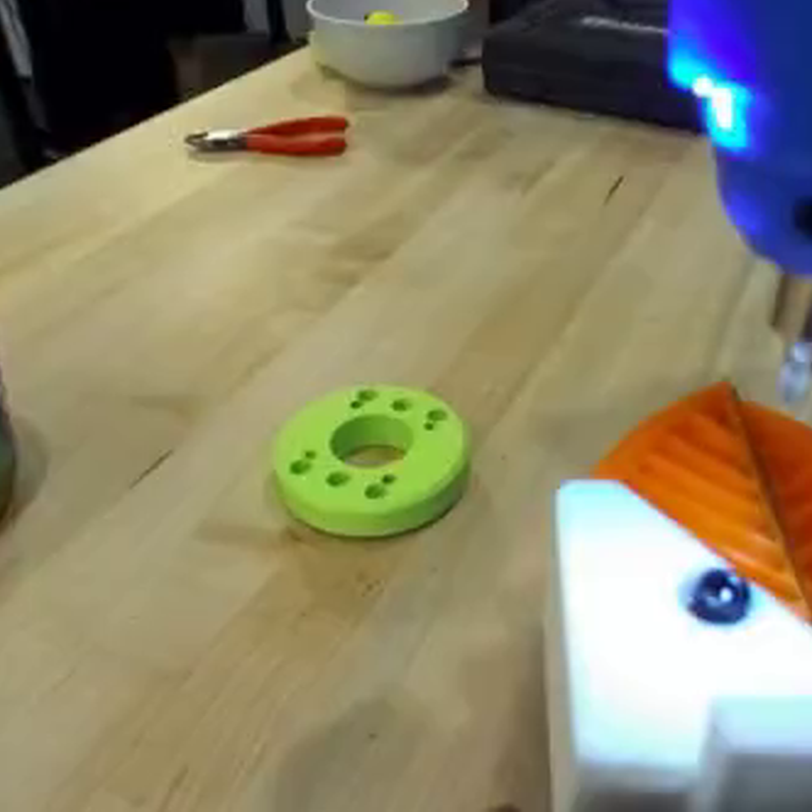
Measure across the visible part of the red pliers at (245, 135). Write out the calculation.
Actual span ≈ 12.7 cm
Opposite edges: (189, 135), (343, 135)
Apparent span = 343 − 189 = 154 px
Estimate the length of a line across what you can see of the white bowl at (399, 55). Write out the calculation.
Actual span ≈ 13.7 cm
Opposite edges: (311, 35), (461, 35)
Apparent span = 461 − 311 = 150 px
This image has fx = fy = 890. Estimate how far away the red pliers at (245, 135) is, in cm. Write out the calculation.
Depth = focal length × actual span ÷ apparent span = 890 × 12.7 ÷ 154 = 73.4 cm
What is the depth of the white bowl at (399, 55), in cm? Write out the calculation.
Depth = focal length × actual span ÷ apparent span = 890 × 13.7 ÷ 150 = 81.3 cm
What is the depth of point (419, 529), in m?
0.392
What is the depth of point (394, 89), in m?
0.863
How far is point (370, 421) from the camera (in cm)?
42.4
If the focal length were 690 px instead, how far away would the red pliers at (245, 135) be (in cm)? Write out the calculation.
Depth = focal length × actual span ÷ apparent span = 690 × 12.7 ÷ 154 = 56.9 cm
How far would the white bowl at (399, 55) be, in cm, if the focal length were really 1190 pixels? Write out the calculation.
Depth = focal length × actual span ÷ apparent span = 1190 × 13.7 ÷ 150 = 108.7 cm
